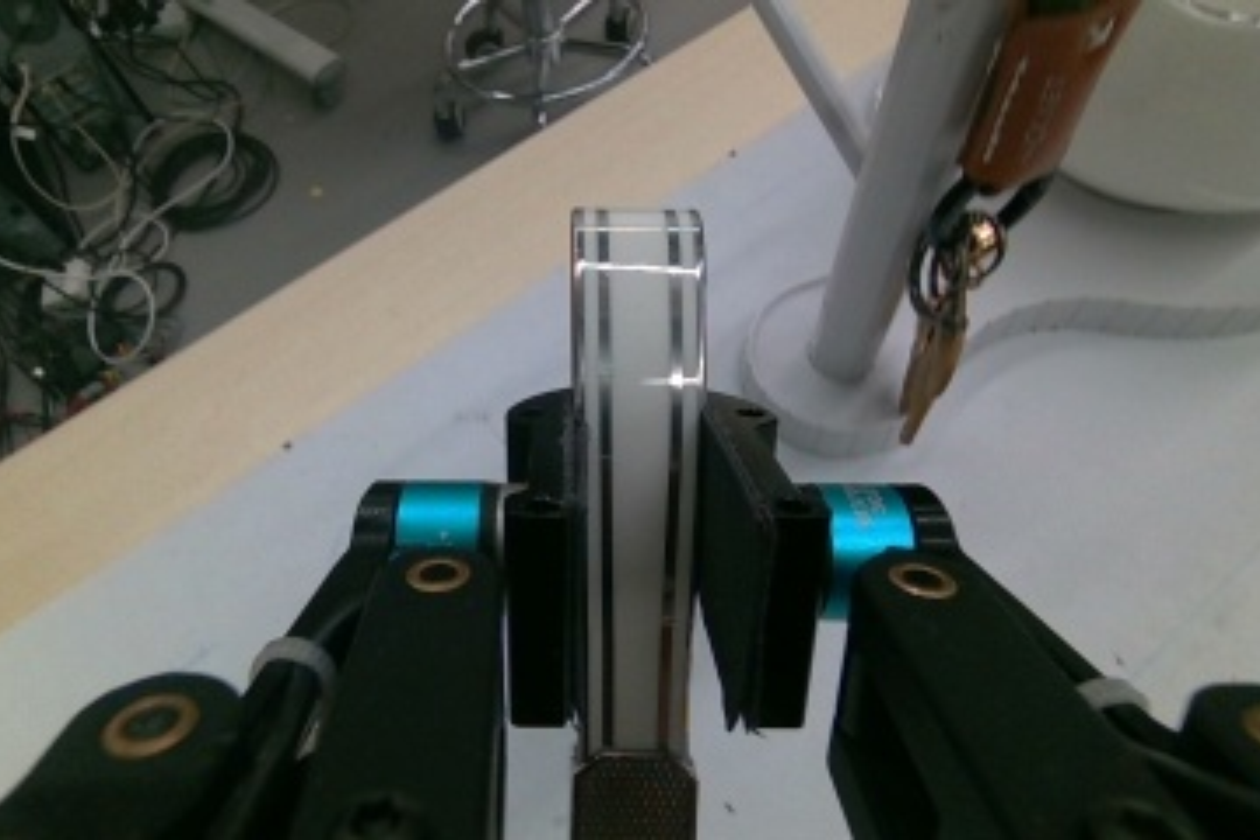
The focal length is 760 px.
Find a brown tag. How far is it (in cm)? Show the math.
Position in the image: (1058, 47)
Endpoints: (996, 63), (1084, 107)
Size in pixels = sqrt((1084 - 996)^2 + (107 - 63)^2) = 98 px
True size ≈ 1.6 cm
Distance from the camera = focal length * true size / size in pixels = 760 * 1.6 / 98 = 12.4 cm
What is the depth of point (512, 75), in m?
1.272
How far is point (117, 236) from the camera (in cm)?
125.9
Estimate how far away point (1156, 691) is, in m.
0.187
